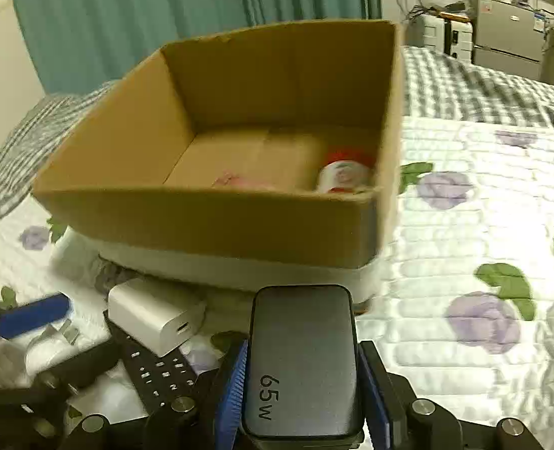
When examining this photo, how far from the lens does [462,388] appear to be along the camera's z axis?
0.122 metres

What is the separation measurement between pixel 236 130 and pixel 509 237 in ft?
0.863

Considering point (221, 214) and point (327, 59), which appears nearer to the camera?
point (221, 214)

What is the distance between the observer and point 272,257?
13.2cm

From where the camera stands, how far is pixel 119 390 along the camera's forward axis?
0.163 m

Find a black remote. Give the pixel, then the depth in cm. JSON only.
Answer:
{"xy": [152, 370], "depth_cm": 16.1}

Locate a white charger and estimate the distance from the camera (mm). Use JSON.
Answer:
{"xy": [154, 312], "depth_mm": 171}

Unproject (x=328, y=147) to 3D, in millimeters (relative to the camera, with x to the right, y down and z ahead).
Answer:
(43, -67, 260)

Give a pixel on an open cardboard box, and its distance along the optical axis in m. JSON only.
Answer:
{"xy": [212, 224], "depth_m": 0.124}

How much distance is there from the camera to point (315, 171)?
24.6 cm

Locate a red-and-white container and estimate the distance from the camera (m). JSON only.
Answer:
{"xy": [345, 172], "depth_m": 0.166}

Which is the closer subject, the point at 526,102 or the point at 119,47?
the point at 526,102

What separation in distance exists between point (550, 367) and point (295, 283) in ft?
0.496

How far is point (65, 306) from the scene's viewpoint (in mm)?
157

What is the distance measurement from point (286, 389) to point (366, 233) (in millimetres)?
60

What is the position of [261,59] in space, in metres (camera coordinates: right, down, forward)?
(-0.016, -0.146, 0.244)

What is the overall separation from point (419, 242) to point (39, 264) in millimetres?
336

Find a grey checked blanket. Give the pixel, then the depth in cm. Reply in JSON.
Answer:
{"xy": [480, 84], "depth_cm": 29.6}

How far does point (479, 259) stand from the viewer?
0.551 feet

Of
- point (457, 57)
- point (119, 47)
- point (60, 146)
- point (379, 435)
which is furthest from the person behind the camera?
point (457, 57)

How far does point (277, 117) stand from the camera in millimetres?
291

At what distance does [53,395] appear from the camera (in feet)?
0.277
